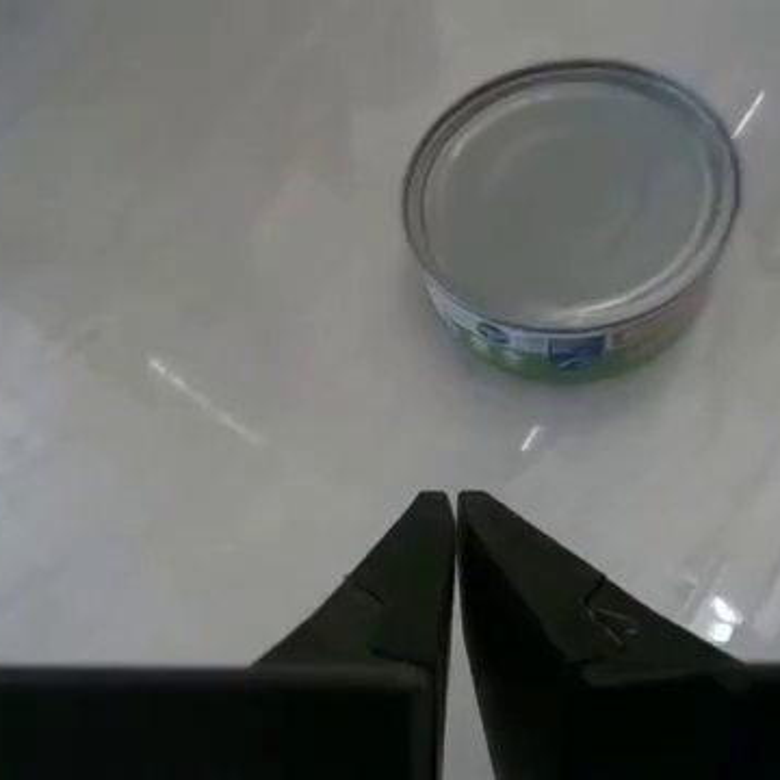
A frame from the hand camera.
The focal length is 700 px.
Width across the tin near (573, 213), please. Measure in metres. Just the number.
0.084
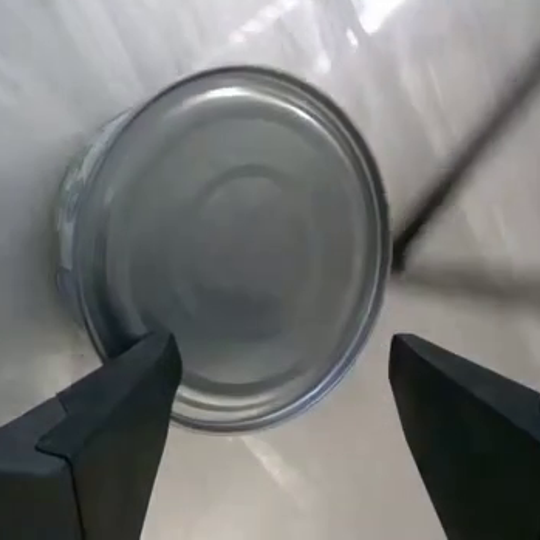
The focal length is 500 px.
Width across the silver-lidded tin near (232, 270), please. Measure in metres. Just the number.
0.076
